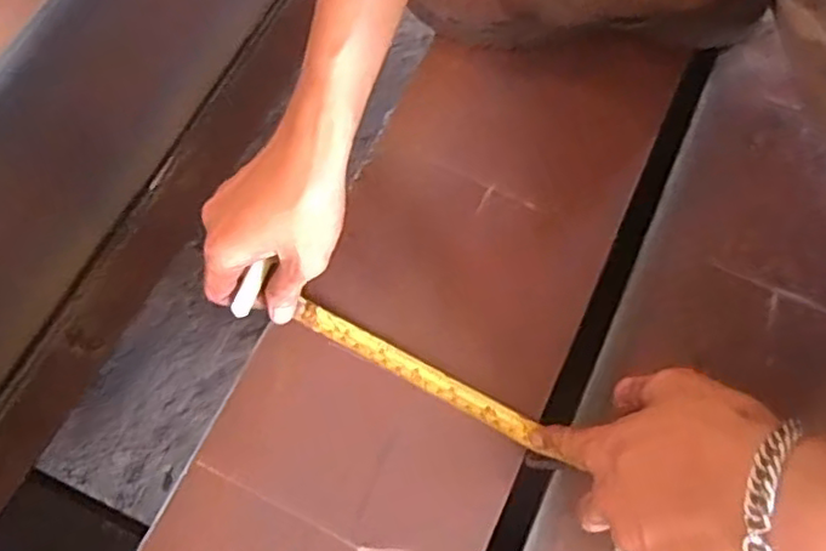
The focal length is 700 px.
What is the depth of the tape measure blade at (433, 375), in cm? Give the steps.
Edges: (296, 311), (574, 466)
Actual size ≈ 20.4 cm
Size in pixels = √((574 − 296)² + (466 − 311)²) = 318 px
Distance from the camera = focal length × actual size ÷ size in pixels = 700 × 20.4 ÷ 318 = 44.9 cm
